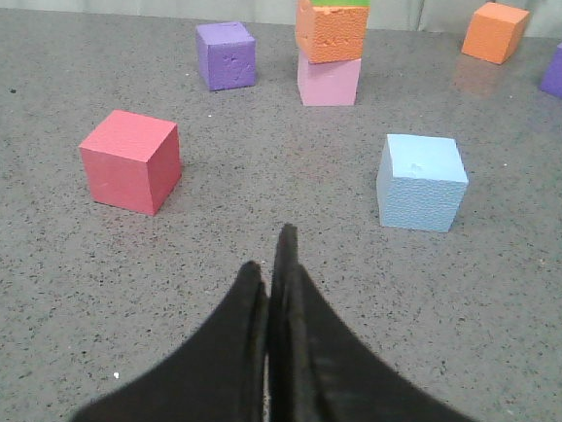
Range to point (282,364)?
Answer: Approximately 8.8cm.
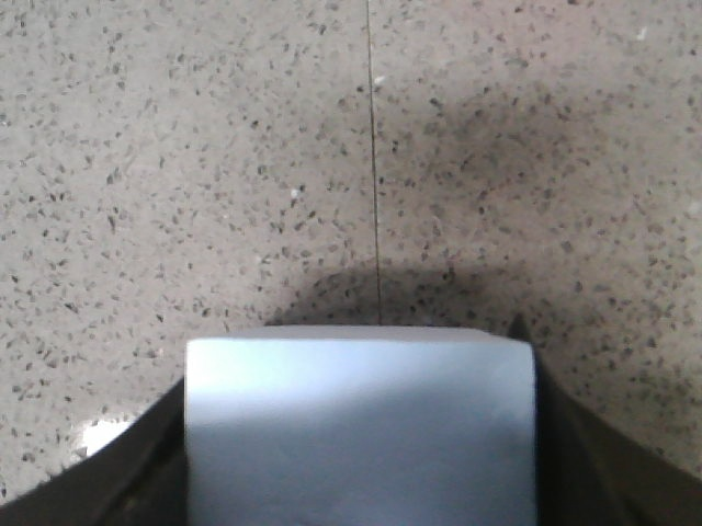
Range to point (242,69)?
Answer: Approximately 15.9cm.
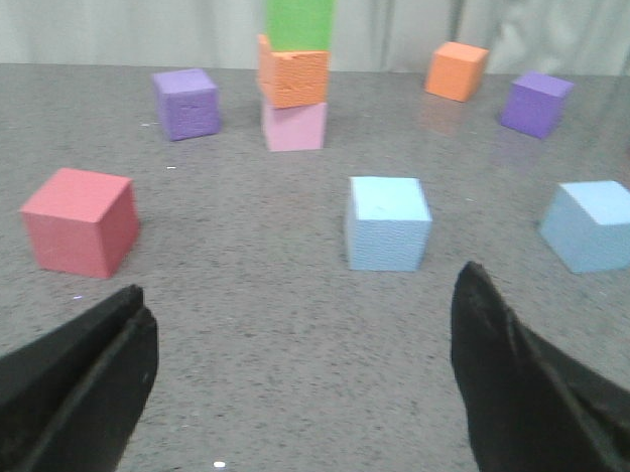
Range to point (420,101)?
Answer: Approximately 70.4cm.
